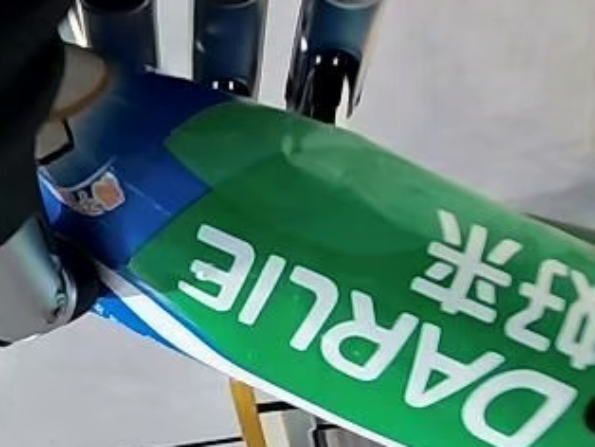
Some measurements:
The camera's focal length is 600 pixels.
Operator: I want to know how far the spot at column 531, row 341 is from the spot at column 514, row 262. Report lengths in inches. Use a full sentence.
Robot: The straight-line distance between the spot at column 531, row 341 and the spot at column 514, row 262 is 0.6 inches.
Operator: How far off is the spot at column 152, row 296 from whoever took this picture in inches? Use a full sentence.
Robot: From the lens, the spot at column 152, row 296 is about 4.4 inches away.
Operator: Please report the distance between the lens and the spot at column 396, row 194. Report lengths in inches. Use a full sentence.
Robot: The camera sees the spot at column 396, row 194 at a depth of 5.1 inches.
